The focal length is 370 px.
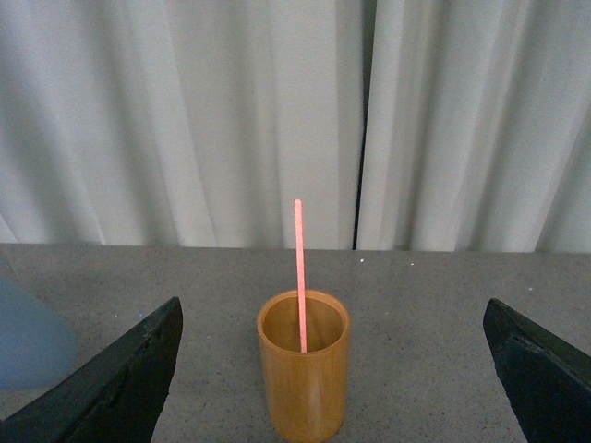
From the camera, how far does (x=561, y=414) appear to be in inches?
2.94

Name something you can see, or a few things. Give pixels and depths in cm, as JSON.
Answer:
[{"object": "chopstick", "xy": [299, 276], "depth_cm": 34.8}, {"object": "holder", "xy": [303, 378], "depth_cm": 30.0}]

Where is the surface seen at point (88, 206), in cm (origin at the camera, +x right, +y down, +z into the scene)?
(-37.5, -3.6, 65.7)

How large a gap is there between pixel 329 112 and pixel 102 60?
33.4cm

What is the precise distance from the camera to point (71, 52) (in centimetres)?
50.6

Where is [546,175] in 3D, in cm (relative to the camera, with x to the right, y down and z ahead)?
(38.0, -7.7, 55.5)

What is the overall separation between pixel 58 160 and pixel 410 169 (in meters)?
0.597

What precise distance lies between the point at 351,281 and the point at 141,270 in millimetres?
338

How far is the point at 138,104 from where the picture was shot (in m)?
0.568

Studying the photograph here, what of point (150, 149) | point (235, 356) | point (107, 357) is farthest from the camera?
point (150, 149)

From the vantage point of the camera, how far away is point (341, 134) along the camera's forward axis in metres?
0.531

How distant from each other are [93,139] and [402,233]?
21.10 inches

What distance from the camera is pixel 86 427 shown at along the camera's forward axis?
2.43 inches

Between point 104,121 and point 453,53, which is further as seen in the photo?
point 104,121

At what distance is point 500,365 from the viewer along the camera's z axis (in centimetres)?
9.2

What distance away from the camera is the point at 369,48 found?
504mm

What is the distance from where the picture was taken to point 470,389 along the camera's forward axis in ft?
1.318

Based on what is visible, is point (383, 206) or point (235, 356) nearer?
point (235, 356)
